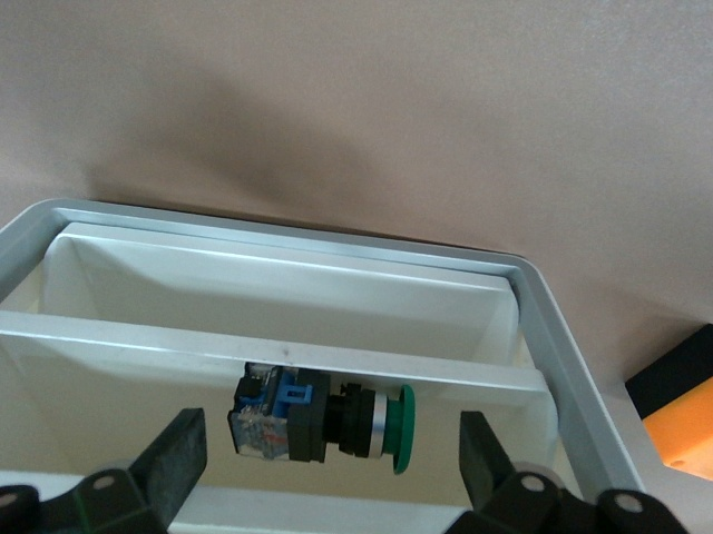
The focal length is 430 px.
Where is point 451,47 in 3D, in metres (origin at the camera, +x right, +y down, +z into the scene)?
(0.040, -0.099, 0.189)

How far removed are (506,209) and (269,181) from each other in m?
0.13

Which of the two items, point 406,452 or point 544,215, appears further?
point 544,215

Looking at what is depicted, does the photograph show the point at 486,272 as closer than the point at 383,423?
No

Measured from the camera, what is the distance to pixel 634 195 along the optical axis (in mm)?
229

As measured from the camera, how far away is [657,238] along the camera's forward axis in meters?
0.25

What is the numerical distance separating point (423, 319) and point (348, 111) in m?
0.13

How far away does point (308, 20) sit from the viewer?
0.608ft

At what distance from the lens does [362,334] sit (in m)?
0.28

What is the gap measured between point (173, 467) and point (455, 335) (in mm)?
190

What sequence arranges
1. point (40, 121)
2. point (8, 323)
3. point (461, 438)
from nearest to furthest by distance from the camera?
point (461, 438)
point (8, 323)
point (40, 121)

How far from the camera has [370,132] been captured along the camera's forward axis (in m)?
0.22

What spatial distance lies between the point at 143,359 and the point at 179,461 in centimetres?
7.3

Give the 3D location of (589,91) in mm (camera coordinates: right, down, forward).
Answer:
(106, -83, 198)

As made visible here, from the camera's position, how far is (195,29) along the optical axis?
0.622ft

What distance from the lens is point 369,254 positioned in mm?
244

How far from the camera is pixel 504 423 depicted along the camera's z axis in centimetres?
20.7

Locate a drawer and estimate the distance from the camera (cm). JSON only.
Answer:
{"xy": [334, 289], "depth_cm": 25.1}
